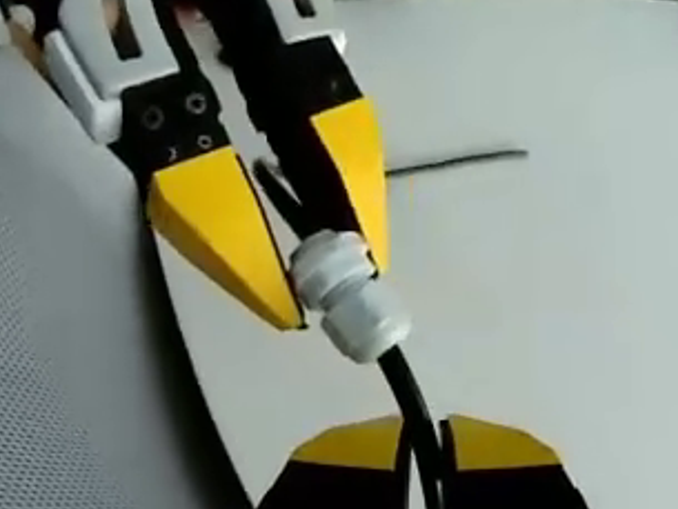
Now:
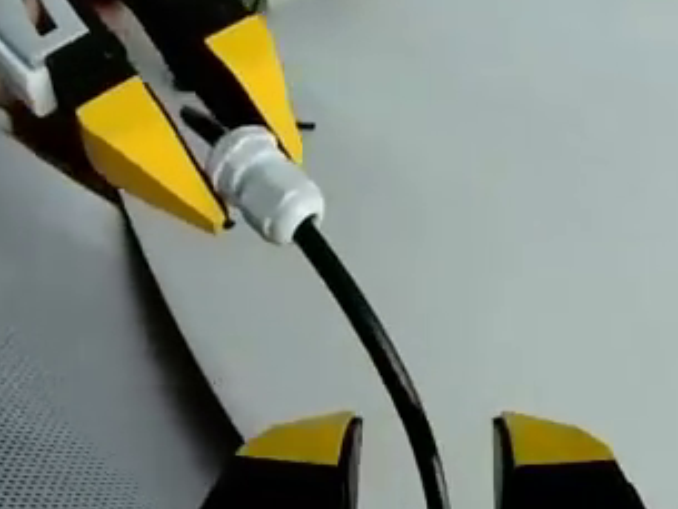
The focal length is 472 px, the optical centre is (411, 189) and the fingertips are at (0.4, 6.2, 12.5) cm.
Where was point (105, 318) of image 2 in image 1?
[108, 297]
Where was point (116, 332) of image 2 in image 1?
[117, 314]
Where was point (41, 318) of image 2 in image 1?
[46, 292]
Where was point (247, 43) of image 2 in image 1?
[354, 131]
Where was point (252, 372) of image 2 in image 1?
[237, 379]
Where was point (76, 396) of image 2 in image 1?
[72, 381]
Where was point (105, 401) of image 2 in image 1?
[98, 388]
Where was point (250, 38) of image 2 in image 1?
[357, 126]
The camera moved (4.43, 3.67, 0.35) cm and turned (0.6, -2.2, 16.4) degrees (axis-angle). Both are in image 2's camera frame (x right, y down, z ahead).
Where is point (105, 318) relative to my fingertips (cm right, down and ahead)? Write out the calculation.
Match in image 1: (108, 297)
Lens distortion: too large to triangulate
Depth by eye ≈ 25.3 cm
Right of the camera ≈ -19.9 cm
Down from the camera ≈ 8.4 cm
Offset = (right, down, depth) − fingertips = (-19.9, 8.4, 25.3) − (0.4, 6.2, 12.5) = (-20.3, 2.2, 12.8) cm
Between the fingers? no
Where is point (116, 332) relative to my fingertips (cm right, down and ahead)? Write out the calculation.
Match in image 1: (117, 314)
Lens distortion: too large to triangulate
Depth by eye ≈ 25.4 cm
Right of the camera ≈ -19.2 cm
Down from the camera ≈ 9.3 cm
Offset = (right, down, depth) − fingertips = (-19.2, 9.3, 25.4) − (0.4, 6.2, 12.5) = (-19.6, 3.1, 12.9) cm
Between the fingers? no
